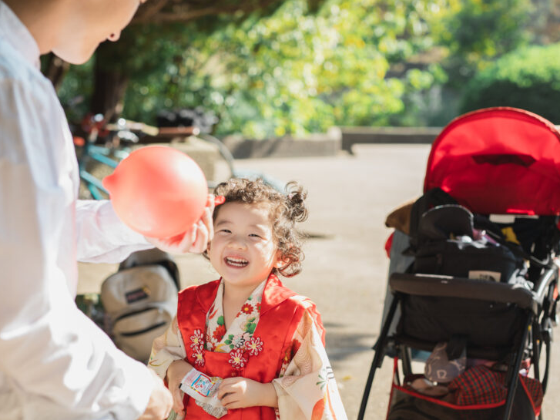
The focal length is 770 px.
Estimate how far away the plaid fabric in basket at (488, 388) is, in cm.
321.3
